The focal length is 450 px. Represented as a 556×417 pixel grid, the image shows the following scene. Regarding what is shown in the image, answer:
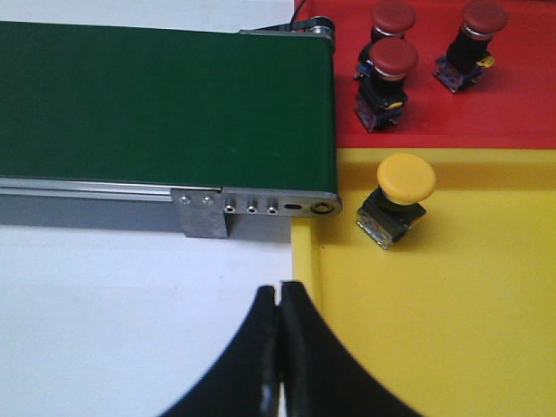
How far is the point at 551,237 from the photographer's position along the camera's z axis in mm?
355

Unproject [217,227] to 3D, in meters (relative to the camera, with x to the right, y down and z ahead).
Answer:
(-0.046, 0.015, 0.334)

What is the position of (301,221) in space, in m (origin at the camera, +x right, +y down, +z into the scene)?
(0.017, 0.009, 0.322)

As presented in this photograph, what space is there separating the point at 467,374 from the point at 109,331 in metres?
0.245

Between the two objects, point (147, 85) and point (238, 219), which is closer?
point (147, 85)

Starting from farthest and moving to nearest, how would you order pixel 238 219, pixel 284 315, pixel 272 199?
pixel 238 219, pixel 272 199, pixel 284 315

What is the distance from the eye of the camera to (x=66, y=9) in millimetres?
483

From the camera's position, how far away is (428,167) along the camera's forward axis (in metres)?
0.293

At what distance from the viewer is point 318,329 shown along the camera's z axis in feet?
0.292

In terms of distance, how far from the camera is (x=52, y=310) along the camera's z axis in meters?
0.320

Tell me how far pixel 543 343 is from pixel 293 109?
9.39 inches

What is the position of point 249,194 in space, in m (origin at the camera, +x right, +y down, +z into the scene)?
(-0.018, -0.009, 0.290)

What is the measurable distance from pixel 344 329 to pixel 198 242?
128mm

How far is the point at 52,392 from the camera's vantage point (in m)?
0.294

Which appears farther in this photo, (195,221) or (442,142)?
(442,142)

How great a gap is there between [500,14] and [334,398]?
1.305ft

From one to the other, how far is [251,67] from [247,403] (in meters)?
0.312

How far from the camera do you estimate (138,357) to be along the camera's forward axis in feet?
1.006

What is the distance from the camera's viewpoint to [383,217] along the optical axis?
1.053 ft

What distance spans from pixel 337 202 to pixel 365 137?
0.116 metres

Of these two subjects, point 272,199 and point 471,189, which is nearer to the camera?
point 272,199

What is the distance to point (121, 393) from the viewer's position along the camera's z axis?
0.295 m

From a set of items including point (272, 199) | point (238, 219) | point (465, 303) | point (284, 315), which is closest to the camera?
point (284, 315)
